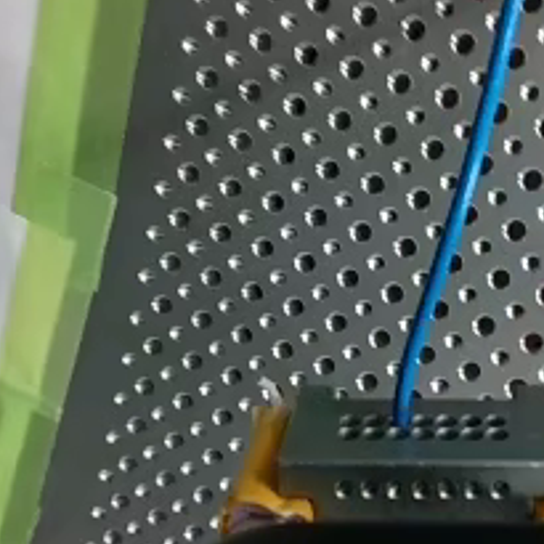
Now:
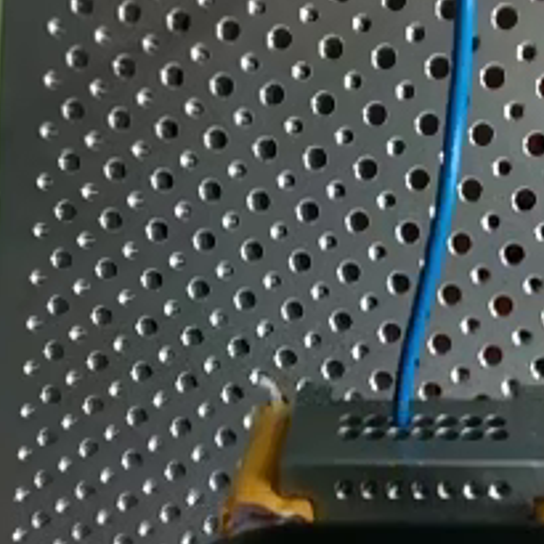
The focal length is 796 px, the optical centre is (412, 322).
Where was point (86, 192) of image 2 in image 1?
[201, 203]
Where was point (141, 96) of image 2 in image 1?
[263, 121]
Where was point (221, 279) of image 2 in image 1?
[316, 300]
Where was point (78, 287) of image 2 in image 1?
[182, 290]
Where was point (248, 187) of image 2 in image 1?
[353, 217]
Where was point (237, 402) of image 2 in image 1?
hidden
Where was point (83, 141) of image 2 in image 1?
[204, 156]
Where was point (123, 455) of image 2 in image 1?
[204, 450]
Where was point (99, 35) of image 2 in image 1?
[231, 60]
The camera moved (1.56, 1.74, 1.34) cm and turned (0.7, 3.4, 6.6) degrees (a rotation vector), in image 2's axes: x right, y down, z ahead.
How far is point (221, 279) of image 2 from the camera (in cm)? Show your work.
Match in image 1: (316, 300)
Lens distortion: small
Corrected for the turn = (316, 300) rotated by (-0.7, -3.4, -6.6) degrees = (266, 324)
Shift in x = 266 - 221 = 45 px
Pixels from centre = 266 - 412 = -146 px
Depth = (focal length × move right - pixels from centre × move ahead) / shift = (796 × 1.56 - (-146) × 1.34) / 45 = (1241.76 - (-195.64)) / 45 = 1437.4 / 45 = 31.9 cm
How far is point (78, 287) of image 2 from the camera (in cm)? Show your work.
Match in image 1: (182, 290)
Lens distortion: small
Corrected for the turn = (182, 290) rotated by (-0.7, -3.4, -6.6) degrees = (128, 329)
Shift in x = 128 - 78 = 50 px
Pixels from centre = 128 - 412 = -284 px
Depth = (focal length × move right - pixels from centre × move ahead) / shift = (796 × 1.56 - (-284) × 1.34) / 50 = (1241.76 - (-380.56)) / 50 = 1622.32 / 50 = 32.4 cm
